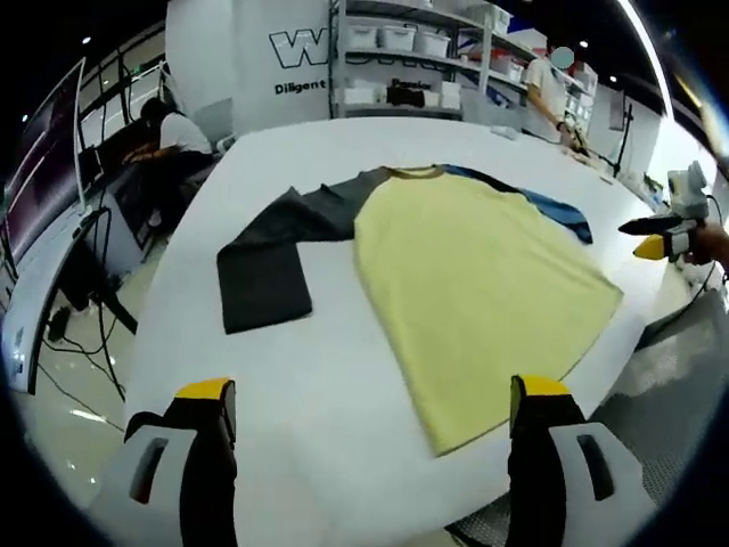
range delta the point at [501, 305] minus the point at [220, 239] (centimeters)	-7.2
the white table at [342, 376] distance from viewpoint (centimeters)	17.1
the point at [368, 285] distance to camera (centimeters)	23.4
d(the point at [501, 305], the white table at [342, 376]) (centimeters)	16.6
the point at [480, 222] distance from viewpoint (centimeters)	31.8
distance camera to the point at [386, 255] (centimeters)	26.3
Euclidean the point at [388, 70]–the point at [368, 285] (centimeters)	285.5
